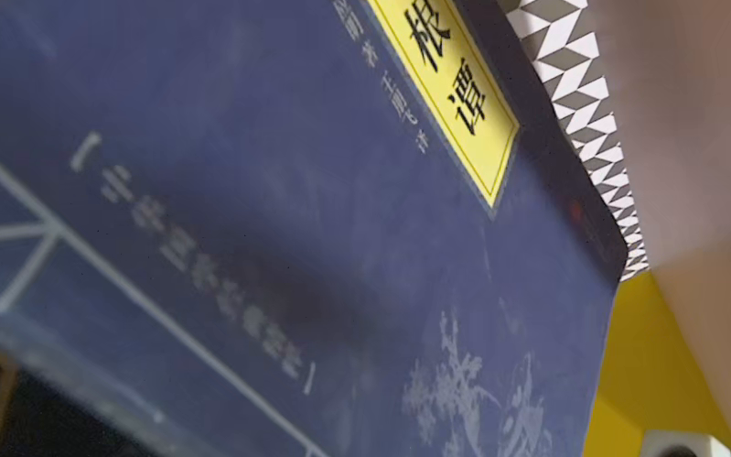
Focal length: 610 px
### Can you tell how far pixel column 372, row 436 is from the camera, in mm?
132 millimeters.

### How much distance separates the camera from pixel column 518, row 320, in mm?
176 millimeters.

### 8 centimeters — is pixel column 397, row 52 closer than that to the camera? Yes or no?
No.

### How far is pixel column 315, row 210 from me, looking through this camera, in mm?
123 millimeters.

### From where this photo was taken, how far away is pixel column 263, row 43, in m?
0.112 meters.

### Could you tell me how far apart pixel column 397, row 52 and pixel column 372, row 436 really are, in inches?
3.2 inches.

